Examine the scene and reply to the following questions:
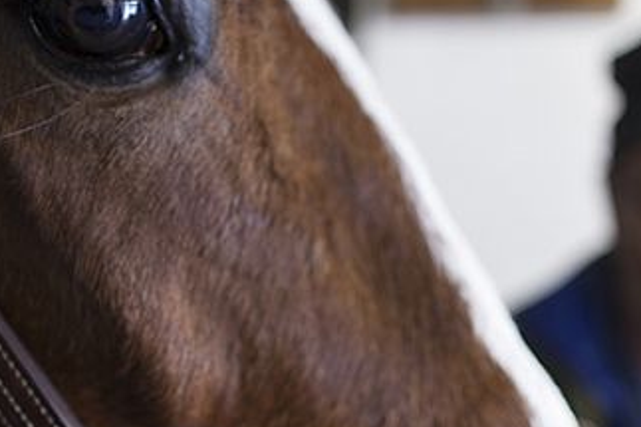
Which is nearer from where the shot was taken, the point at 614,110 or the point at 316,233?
the point at 316,233

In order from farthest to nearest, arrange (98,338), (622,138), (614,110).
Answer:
1. (614,110)
2. (622,138)
3. (98,338)

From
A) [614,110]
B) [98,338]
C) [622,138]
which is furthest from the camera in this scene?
[614,110]

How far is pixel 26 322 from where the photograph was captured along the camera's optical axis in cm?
50

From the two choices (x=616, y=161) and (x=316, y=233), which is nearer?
(x=316, y=233)

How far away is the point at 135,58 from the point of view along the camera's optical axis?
496 mm

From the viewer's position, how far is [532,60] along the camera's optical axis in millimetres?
1760

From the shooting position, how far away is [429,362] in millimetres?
510

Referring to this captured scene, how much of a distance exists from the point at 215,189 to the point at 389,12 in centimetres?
138

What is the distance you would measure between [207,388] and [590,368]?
2.12ft

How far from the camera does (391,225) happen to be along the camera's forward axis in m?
0.52

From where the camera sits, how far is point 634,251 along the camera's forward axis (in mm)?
1107

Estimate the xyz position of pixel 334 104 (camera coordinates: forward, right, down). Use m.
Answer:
(0.53, 0.01, -0.06)

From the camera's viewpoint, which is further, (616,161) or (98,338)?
(616,161)

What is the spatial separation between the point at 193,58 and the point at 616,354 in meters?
0.74

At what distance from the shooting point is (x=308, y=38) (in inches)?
21.0

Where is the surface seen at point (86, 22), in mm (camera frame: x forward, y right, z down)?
(486, -113, -91)

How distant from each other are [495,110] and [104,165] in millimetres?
1366

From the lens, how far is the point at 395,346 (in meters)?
0.51

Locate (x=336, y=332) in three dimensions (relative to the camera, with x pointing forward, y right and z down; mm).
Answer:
(504, 8, 59)

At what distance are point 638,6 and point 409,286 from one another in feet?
4.47

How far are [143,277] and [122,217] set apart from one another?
0.10ft

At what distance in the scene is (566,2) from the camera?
1718mm
